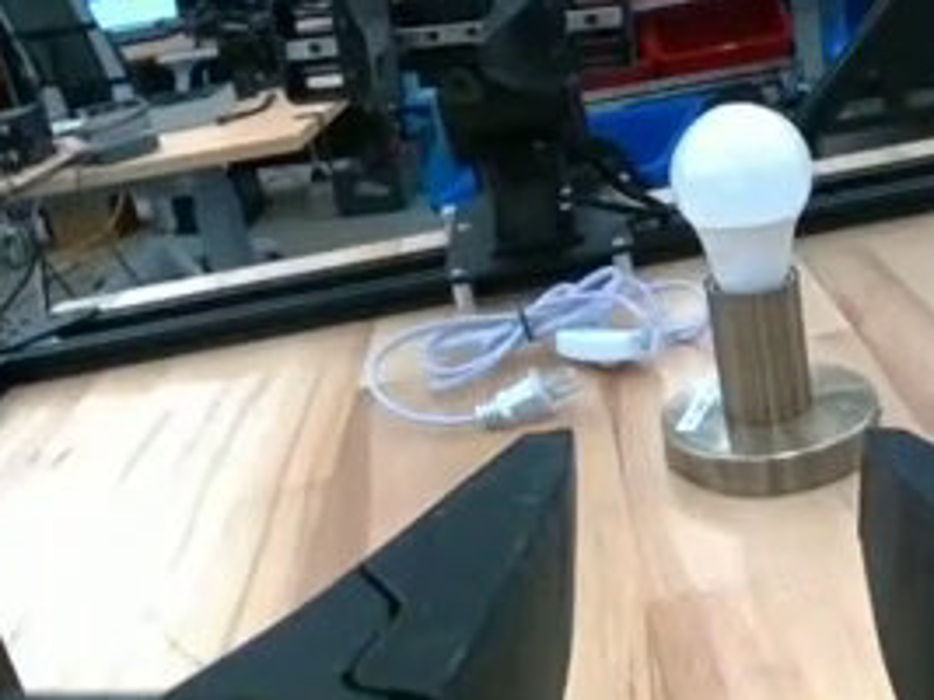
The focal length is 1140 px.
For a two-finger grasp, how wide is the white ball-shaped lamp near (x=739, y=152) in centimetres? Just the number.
5.2
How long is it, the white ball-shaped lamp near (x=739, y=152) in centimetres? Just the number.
7.6
